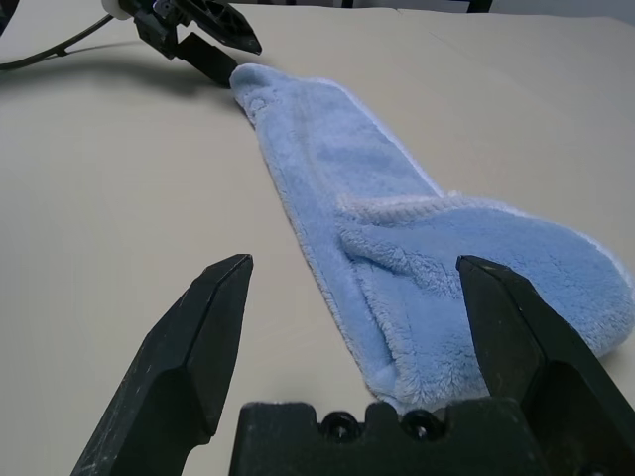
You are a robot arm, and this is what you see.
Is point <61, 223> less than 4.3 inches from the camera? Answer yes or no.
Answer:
No.
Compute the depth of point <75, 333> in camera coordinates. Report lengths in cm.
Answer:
~17.3 centimeters.
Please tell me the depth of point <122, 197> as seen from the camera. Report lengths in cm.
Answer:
~24.2 centimeters.
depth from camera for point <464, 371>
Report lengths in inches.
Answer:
~6.7 inches.
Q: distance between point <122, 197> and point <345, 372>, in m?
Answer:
~0.171 meters.
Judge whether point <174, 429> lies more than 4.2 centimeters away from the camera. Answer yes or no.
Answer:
Yes.
